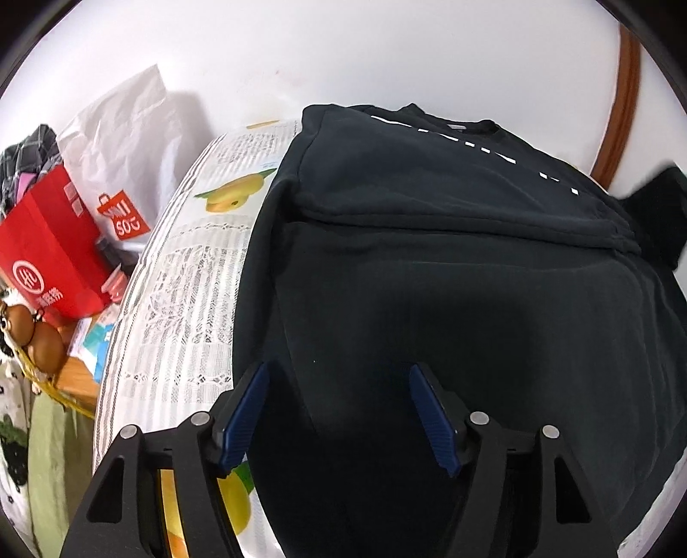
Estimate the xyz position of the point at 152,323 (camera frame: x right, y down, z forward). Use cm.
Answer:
(-12.4, 1.6, 14.2)

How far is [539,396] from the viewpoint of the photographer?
0.11 m

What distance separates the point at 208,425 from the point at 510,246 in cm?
22.6

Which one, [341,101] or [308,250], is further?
[341,101]

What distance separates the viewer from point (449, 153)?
0.862ft

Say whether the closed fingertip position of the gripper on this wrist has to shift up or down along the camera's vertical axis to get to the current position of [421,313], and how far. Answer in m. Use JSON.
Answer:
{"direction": "up", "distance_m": 0.026}

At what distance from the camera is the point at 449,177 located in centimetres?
23.8

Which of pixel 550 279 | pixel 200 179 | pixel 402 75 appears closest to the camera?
pixel 550 279

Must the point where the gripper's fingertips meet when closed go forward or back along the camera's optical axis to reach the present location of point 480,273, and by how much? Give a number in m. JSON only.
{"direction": "forward", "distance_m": 0.025}

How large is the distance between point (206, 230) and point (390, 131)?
9.22 inches

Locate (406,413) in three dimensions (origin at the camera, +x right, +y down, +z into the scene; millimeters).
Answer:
(30, 52, 108)

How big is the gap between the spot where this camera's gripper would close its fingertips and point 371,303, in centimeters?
3.8

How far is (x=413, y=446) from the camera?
3.90 inches

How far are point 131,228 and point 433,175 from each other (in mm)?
449

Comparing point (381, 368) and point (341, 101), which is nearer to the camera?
point (381, 368)

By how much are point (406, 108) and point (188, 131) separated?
0.38 meters

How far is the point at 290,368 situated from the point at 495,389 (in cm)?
10.4

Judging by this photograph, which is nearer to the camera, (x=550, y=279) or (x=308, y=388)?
(x=308, y=388)

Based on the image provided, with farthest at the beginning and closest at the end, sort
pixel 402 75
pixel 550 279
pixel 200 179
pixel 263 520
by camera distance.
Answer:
1. pixel 402 75
2. pixel 200 179
3. pixel 550 279
4. pixel 263 520

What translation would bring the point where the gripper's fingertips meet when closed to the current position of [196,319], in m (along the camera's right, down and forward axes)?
(-0.088, -0.022, 0.014)

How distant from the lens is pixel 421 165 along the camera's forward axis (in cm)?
24.5

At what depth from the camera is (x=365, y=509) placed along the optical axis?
83mm

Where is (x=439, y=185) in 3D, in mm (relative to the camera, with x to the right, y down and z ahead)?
(95, -109, 226)

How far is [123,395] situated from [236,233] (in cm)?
14.2

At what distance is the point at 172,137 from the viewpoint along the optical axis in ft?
0.98

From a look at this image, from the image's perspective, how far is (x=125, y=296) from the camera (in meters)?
0.16

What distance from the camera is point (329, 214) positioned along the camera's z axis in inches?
7.03
